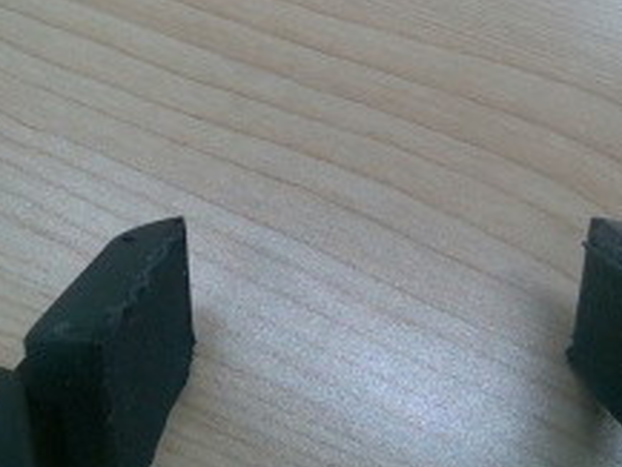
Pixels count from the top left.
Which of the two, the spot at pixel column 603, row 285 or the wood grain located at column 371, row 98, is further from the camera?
the wood grain located at column 371, row 98
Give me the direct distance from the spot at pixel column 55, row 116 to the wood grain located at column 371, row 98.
6.8 cm
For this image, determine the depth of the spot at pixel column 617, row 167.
12.4 cm
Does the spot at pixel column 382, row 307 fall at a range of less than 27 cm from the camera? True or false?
true
